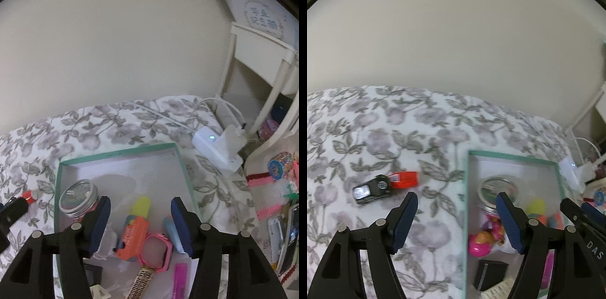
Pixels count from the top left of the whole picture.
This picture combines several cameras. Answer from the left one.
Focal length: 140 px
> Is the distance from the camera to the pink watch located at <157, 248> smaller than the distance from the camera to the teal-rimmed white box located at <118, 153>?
yes
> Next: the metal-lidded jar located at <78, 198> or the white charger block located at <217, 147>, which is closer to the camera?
the metal-lidded jar
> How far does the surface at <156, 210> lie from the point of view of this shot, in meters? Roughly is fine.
0.22m
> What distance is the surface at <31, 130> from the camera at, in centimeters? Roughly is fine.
34cm
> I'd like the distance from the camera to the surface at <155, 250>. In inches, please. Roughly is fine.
7in
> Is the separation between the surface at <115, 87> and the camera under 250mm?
no
